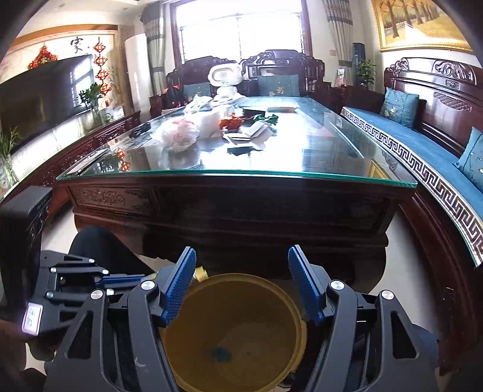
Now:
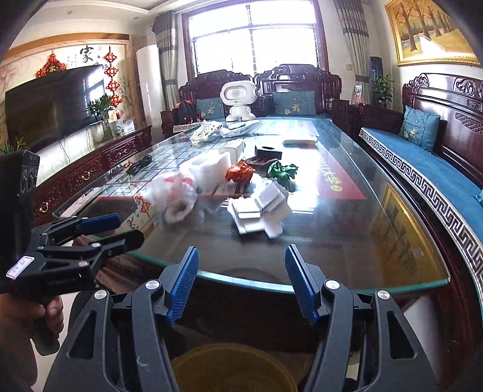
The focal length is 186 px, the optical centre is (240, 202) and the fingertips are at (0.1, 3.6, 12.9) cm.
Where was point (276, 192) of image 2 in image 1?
[261, 125]
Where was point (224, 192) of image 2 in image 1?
[219, 134]
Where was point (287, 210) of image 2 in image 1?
[269, 135]
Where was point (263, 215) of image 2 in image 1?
[251, 139]
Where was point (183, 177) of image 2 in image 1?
[187, 120]
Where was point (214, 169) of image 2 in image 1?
[210, 120]
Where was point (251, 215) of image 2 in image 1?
[242, 139]
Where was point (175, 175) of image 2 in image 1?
[180, 119]
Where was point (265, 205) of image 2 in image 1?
[253, 133]
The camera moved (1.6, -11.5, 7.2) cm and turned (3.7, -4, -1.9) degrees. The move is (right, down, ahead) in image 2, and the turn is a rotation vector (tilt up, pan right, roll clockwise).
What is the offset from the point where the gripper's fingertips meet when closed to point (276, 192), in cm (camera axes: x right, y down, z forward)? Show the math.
In image 1: (261, 125)
Lens distortion: too large to triangulate
Estimated depth: about 27.9 cm
Right of the camera = (x - centre x) * depth / focal length = (276 - 240) * 27.9 / 186 = 5.4 cm
Down from the camera = (y - centre y) * depth / focal length = (192 - 202) * 27.9 / 186 = -1.5 cm
From the fingertips = (right, down, depth) - fingertips = (5.4, -1.5, 27.9) - (0.1, 3.6, 12.9) = (5.3, -5.1, 15.0) cm
If I closed now, would that point be between the fingertips? no
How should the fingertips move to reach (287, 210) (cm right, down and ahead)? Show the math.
In image 1: (269, 135)
Lens distortion: too large to triangulate
Estimated depth: about 25.4 cm
Right of the camera = (x - centre x) * depth / focal length = (287 - 240) * 25.4 / 186 = 6.4 cm
Down from the camera = (y - centre y) * depth / focal length = (210 - 202) * 25.4 / 186 = 1.1 cm
From the fingertips = (right, down, depth) - fingertips = (6.4, 1.1, 25.4) - (0.1, 3.6, 12.9) = (6.3, -2.5, 12.5) cm
If I closed now, would that point be between the fingertips? no
